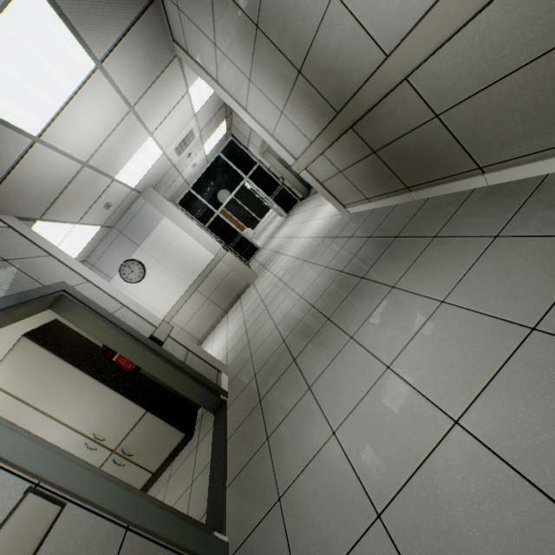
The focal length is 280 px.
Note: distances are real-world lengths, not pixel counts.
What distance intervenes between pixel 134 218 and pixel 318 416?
624cm

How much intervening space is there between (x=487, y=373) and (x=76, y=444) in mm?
3901

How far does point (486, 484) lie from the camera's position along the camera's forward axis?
945mm

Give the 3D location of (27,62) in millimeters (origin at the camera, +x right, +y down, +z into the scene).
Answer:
(-2032, -1743, 2254)

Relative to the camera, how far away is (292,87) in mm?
2689

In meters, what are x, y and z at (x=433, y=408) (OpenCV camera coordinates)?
(0.71, 0.59, 1.26)

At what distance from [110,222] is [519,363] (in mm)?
6857

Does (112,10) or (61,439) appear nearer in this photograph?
(112,10)

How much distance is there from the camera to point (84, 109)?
123 inches

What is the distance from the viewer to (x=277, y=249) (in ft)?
24.2

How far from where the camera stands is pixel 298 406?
6.81ft

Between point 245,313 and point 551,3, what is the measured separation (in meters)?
4.99

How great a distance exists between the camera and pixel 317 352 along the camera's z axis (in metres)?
2.36

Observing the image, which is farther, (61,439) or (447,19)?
(61,439)

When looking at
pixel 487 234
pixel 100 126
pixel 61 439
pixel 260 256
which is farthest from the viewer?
pixel 260 256

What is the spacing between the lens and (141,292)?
21.9 ft

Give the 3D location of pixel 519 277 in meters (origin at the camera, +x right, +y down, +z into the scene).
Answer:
(1.18, 0.00, 1.35)

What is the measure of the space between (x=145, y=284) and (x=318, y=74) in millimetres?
5884

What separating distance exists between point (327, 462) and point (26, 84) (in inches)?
146

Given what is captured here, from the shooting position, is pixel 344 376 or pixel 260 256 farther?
pixel 260 256

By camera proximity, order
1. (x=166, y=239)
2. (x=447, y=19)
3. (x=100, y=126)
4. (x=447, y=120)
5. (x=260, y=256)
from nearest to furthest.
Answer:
(x=447, y=19) → (x=447, y=120) → (x=100, y=126) → (x=166, y=239) → (x=260, y=256)

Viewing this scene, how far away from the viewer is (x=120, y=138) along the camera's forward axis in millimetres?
4090

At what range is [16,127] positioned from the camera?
8.49 feet
